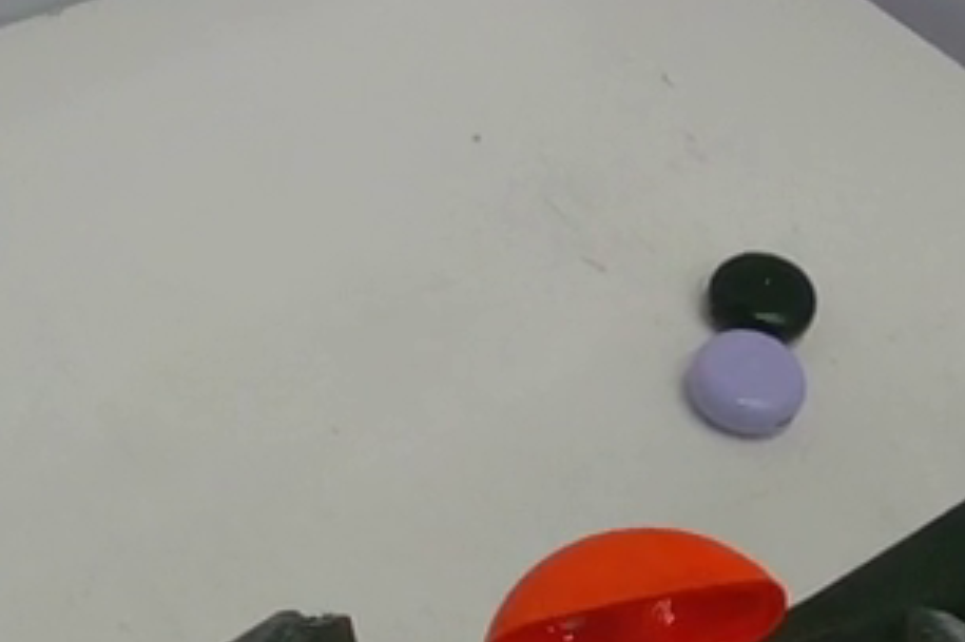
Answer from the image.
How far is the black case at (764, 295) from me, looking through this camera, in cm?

54.6

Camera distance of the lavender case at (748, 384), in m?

0.512

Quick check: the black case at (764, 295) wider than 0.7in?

Yes

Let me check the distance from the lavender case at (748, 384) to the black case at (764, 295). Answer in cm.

5.5

